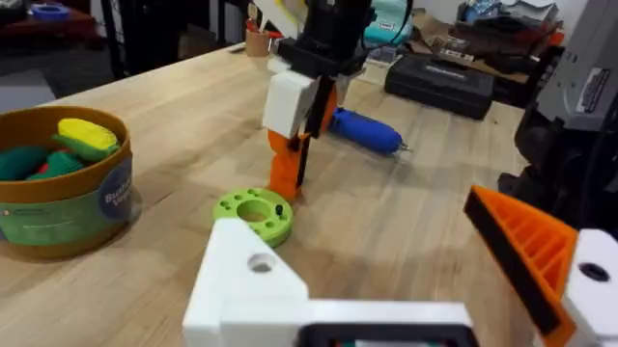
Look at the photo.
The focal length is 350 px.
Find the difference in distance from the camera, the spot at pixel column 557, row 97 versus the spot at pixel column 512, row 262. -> That's about 230 millimeters.
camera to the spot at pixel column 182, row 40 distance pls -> I'd estimate 2411 millimeters.
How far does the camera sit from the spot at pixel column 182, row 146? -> Around 516 millimeters.
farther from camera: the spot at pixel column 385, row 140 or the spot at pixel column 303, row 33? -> My answer is the spot at pixel column 385, row 140.
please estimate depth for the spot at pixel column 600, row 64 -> It's 322 millimeters away.
